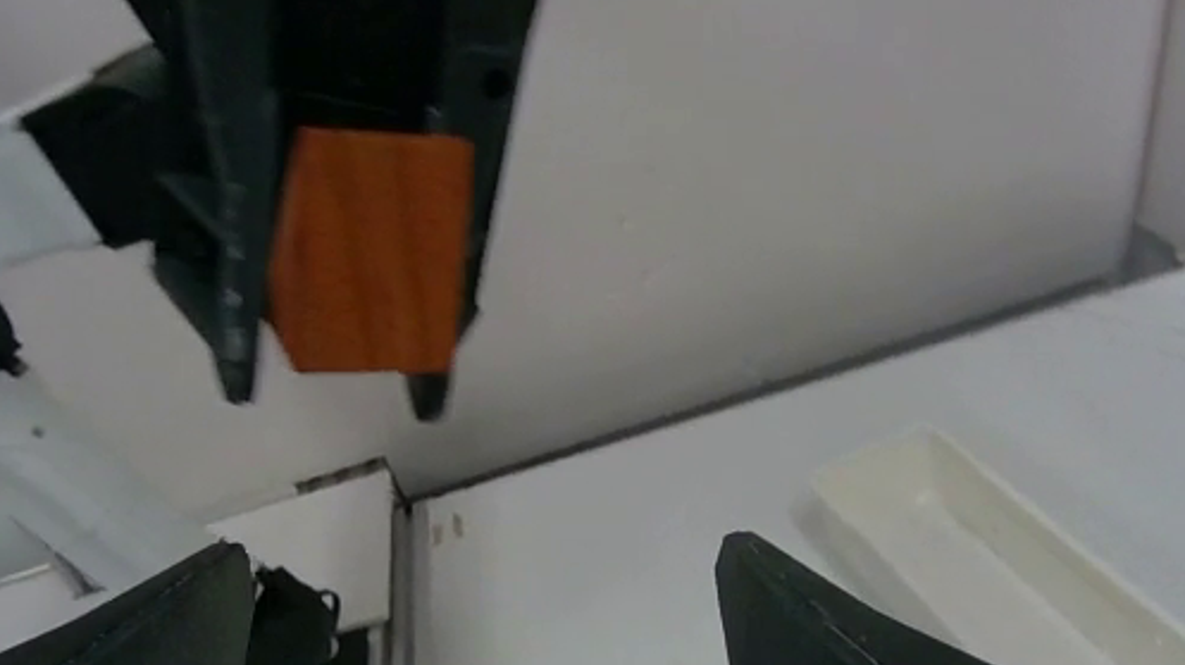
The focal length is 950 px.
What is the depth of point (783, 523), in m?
0.693
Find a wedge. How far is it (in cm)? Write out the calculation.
Location: (373, 251)
Opposite edges: (361, 370), (377, 132)
Apparent size = sqrt((377 - 361)**2 + (370 - 132)**2) = 239 px
Actual size ~ 4.3 cm
Depth = focal length * actual size / apparent size = 950 * 4.3 / 239 = 17.1 cm
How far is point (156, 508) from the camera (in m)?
0.547
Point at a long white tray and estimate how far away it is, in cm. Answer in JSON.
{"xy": [1026, 575], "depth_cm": 58.4}
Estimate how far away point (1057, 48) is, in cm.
76.0
